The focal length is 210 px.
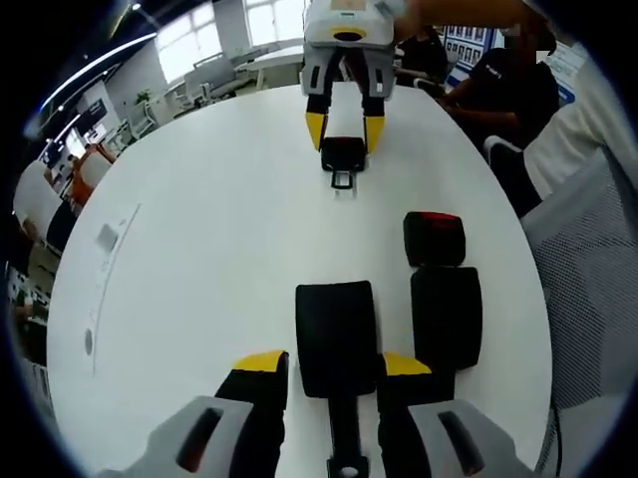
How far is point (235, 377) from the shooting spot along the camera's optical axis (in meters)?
0.075

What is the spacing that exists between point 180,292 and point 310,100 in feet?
0.791

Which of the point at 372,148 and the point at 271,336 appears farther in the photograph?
the point at 372,148

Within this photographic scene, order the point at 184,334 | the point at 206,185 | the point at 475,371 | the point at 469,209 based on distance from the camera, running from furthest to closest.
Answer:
the point at 206,185
the point at 469,209
the point at 184,334
the point at 475,371

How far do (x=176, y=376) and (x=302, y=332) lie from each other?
134 millimetres

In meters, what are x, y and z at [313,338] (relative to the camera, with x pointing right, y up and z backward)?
(-0.009, -0.049, -0.116)

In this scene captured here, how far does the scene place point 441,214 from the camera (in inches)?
6.13

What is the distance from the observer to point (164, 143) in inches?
14.47

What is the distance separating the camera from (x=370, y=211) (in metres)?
0.199

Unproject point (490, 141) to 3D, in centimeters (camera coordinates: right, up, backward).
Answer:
(55.3, 38.2, -48.2)

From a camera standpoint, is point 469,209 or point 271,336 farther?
point 469,209

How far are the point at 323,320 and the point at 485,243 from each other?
18.2 cm

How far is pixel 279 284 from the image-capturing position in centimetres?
16.6

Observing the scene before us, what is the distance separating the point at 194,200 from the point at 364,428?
301 mm

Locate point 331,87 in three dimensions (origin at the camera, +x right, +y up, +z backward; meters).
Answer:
(0.003, 0.190, -0.185)

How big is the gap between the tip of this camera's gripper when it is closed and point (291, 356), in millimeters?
41

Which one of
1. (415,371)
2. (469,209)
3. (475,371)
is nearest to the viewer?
(415,371)

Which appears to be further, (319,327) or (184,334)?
(184,334)

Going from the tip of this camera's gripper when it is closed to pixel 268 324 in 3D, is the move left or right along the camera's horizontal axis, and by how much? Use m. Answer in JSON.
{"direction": "left", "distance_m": 0.050}

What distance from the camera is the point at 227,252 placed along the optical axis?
7.27 inches

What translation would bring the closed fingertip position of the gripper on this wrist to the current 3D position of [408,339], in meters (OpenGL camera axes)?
(0.055, -0.005, -0.024)

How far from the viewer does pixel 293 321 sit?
15.1 cm

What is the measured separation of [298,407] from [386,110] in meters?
0.461

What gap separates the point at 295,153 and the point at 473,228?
0.235 metres

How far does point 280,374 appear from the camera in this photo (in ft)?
0.272

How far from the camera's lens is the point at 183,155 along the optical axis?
0.993 feet

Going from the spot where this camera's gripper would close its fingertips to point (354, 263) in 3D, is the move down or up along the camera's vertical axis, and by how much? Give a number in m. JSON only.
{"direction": "up", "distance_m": 0.051}
